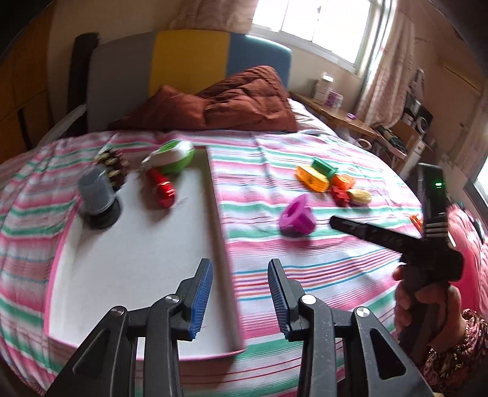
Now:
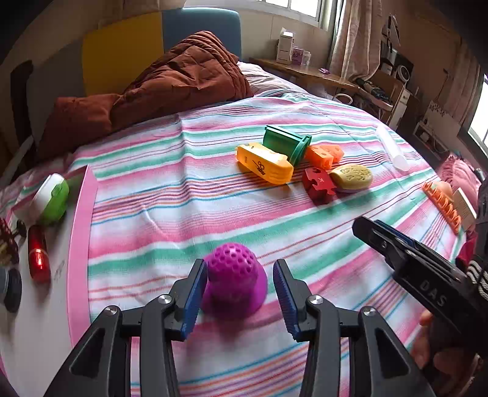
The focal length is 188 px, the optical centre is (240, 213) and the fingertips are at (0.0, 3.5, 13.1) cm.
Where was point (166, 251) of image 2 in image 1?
[266, 206]
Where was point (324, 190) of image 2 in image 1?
[342, 198]
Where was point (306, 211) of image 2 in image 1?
[332, 207]
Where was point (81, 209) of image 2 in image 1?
[213, 170]
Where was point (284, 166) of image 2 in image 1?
[325, 181]
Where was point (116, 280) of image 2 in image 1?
[235, 214]
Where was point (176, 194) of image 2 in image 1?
[264, 182]
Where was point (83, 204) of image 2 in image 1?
[213, 168]
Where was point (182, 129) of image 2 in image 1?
[259, 145]
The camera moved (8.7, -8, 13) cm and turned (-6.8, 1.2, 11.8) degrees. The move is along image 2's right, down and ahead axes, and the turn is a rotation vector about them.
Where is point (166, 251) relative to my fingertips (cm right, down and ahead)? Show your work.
Match in image 1: (266, 206)
Lens distortion: too large to triangulate
Depth by eye: about 14.4 cm
Right of the camera: about -6.0 cm
Down from the camera: about 3.1 cm
Offset = (right, down, depth) - fingertips = (-6.0, 3.1, 14.4) - (0.0, 3.5, 13.1) = (-6.0, -0.4, 1.3) cm
Between the fingers? no
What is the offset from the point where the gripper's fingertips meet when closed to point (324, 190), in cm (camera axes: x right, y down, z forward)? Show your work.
Match in image 1: (342, 198)
Lens distortion: too large to triangulate
Depth by eye: about 19.1 cm
Right of the camera: about 9.2 cm
Down from the camera: about -2.6 cm
Offset = (right, down, depth) - fingertips = (9.2, -2.6, 19.1) - (0.0, 3.5, 13.1) = (9.2, -6.1, 6.0) cm
Between the fingers? no
